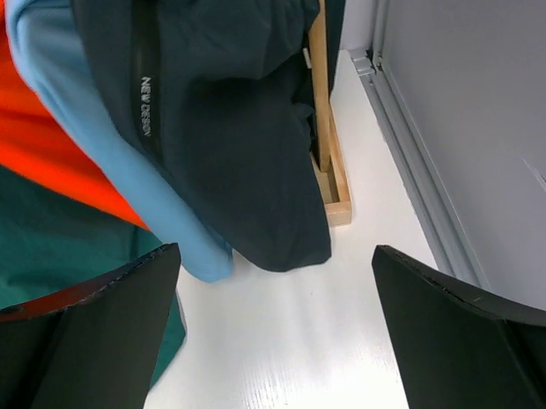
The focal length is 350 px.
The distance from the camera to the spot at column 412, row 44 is 53.4 centimetres.
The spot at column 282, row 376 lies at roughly 45.8 centimetres from the camera.
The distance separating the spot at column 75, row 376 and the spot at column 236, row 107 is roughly 24.4 centimetres.
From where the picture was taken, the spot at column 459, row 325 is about 7.9 centimetres away.
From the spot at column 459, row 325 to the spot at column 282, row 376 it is 43.1 centimetres.
